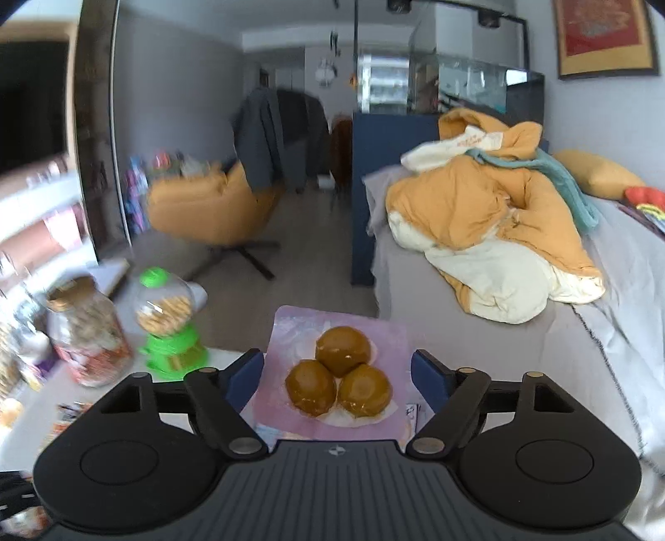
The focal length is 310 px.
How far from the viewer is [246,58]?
403.7 centimetres

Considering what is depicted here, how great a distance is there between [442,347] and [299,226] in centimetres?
209.8

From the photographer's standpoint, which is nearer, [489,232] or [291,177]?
[489,232]

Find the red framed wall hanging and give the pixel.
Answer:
(602, 36)

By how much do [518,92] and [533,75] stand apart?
6.69 inches

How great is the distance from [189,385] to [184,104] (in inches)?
154.65

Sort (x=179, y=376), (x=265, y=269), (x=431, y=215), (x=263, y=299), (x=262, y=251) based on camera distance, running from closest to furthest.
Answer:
(x=179, y=376), (x=431, y=215), (x=263, y=299), (x=265, y=269), (x=262, y=251)

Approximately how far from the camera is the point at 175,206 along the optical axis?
1.380m

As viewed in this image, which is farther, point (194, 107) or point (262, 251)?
point (194, 107)

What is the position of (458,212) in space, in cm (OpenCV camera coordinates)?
(32.6, -18.6, 77.3)

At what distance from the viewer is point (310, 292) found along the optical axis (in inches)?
64.04

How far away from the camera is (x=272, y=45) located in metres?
3.746

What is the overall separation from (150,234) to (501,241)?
273.2 centimetres

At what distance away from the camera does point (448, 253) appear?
2.643 ft

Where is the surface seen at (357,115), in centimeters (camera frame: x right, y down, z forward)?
(9.1, -74.8, 125.8)

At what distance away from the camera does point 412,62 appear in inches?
47.12

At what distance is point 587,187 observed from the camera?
2.202 ft

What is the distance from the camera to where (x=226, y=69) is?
3541 millimetres
